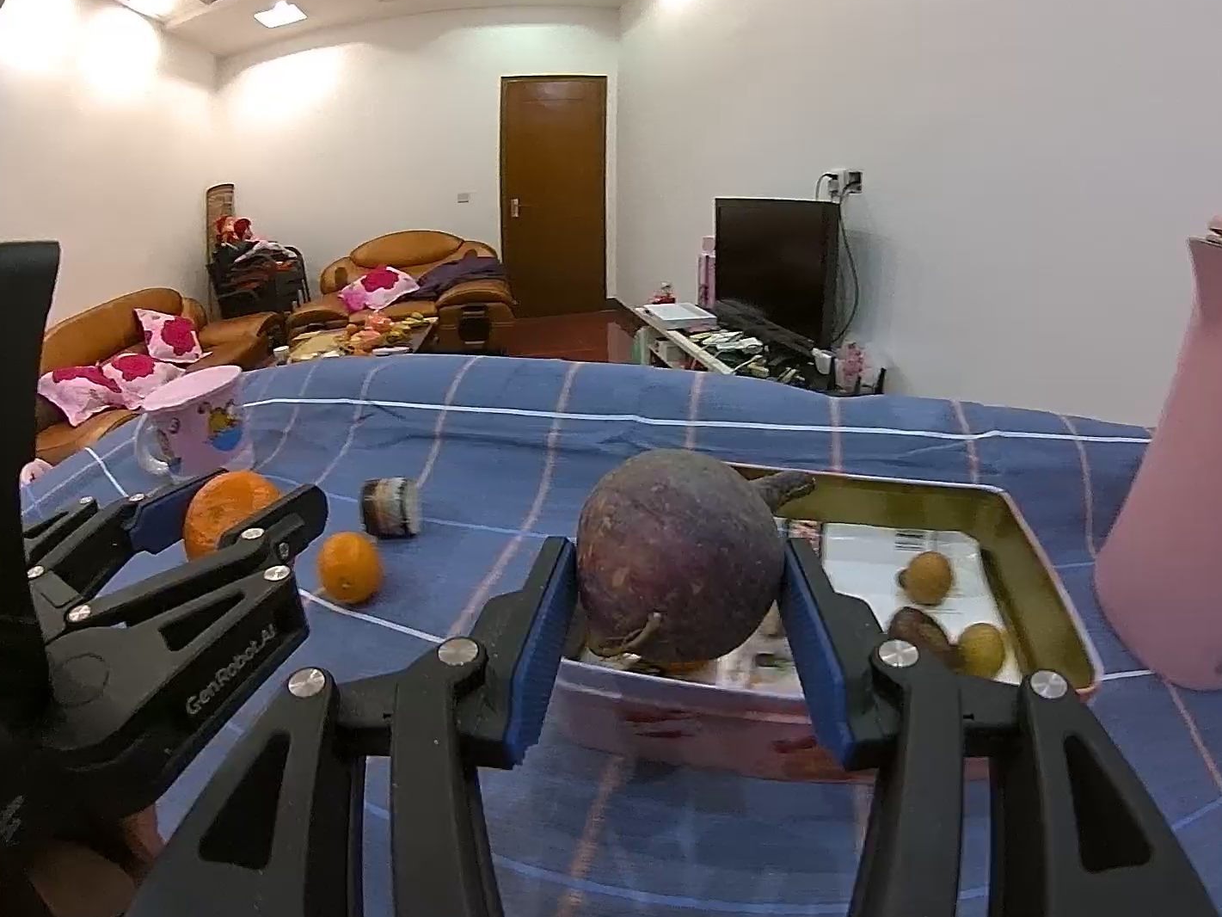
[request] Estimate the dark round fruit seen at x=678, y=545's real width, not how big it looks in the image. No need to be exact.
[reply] That'd be about 43 mm.
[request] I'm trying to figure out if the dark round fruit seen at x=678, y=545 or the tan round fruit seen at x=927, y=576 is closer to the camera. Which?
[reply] It's the dark round fruit.
